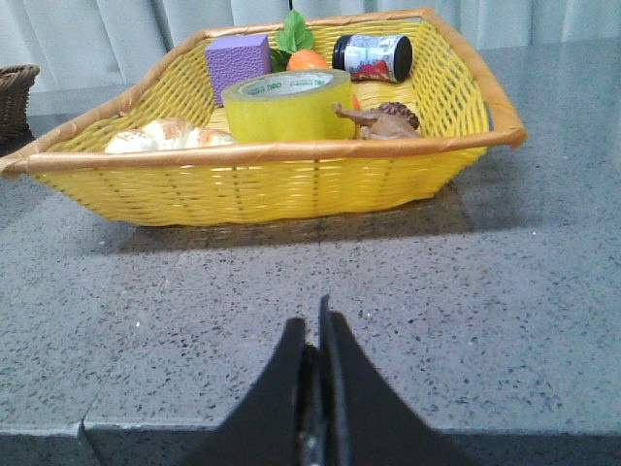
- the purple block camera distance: 50.2 centimeters.
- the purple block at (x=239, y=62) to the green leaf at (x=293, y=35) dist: 9.2 centimeters.
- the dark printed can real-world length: 8.8 centimeters.
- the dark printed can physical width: 4.5 centimeters.
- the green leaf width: 3.9 centimeters.
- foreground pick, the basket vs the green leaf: The basket.
